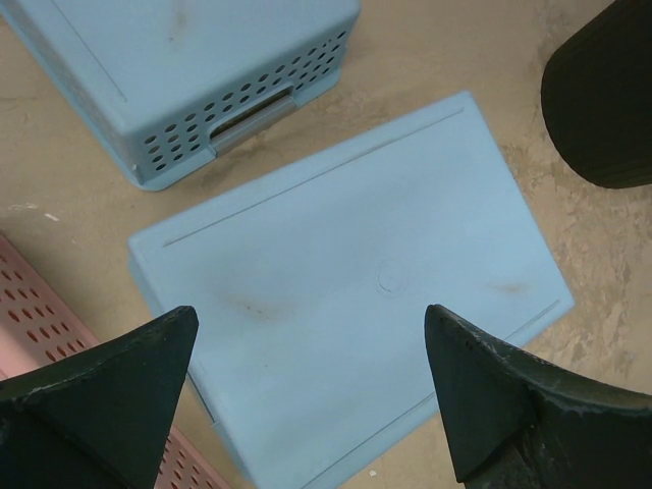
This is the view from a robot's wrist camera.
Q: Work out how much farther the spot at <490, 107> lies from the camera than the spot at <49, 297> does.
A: 0.141 m
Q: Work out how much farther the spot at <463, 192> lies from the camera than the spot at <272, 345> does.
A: 0.051 m
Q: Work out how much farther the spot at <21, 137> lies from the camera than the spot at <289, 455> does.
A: 0.050 m
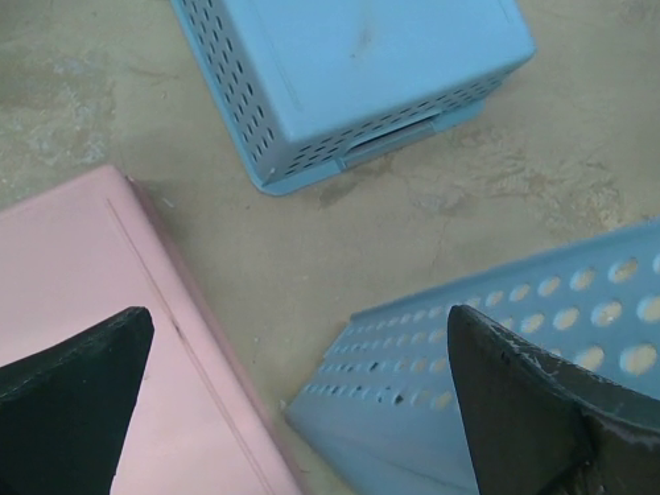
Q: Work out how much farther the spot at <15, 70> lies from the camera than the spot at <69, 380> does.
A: 0.222 m
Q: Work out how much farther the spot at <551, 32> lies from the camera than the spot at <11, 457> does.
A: 0.369 m
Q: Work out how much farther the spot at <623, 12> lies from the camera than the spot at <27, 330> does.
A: 0.244 m
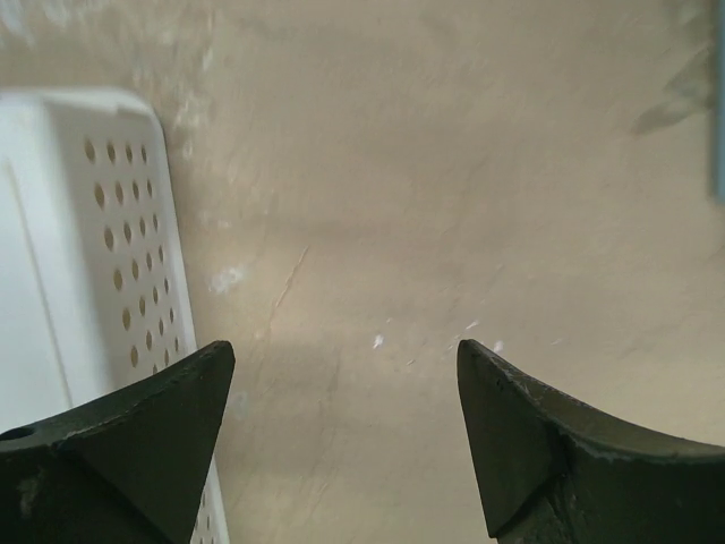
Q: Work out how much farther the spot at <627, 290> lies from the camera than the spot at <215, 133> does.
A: 0.056 m
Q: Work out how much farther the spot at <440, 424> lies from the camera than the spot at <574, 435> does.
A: 0.193 m
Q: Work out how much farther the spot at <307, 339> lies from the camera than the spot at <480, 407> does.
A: 0.120 m
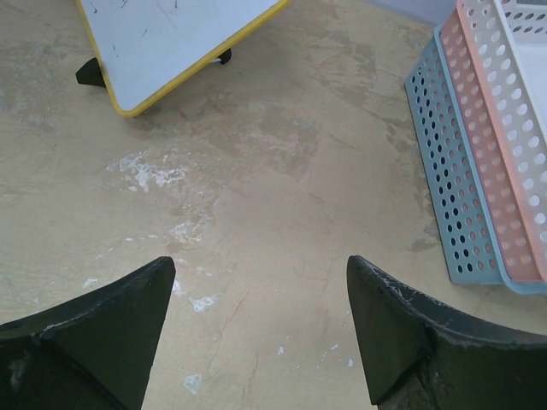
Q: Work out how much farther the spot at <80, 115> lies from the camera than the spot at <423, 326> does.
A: 0.278 m
